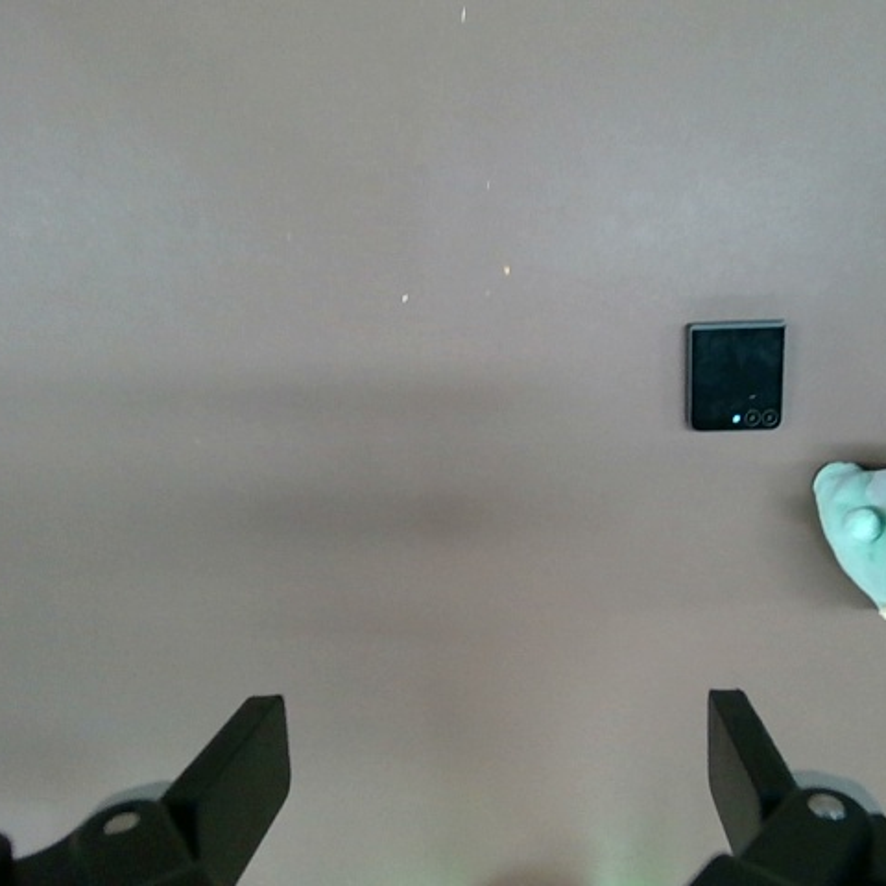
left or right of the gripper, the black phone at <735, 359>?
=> right
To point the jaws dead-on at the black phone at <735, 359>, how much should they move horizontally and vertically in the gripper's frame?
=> 15.9 centimeters right and 8.1 centimeters up
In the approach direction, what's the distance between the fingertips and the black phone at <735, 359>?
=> 38.8 centimeters
